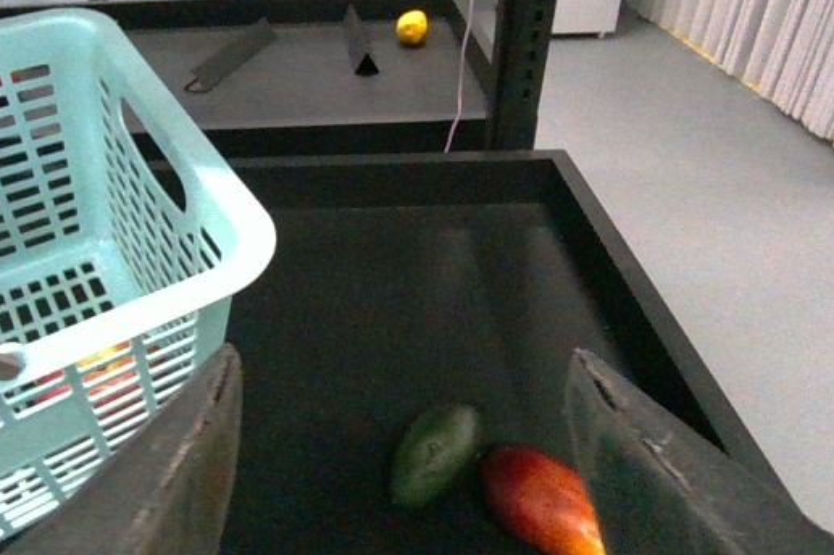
How far left/right must the TCP travel to sit in line with the basket seen at [154, 205] in inches? Tell me briefly.
5.2 in to the left, roughly.
Looking down the gripper's axis, how far ahead of the tips is the basket seen at [154, 205] in inches? Tell me briefly.
Still 11.0 in.
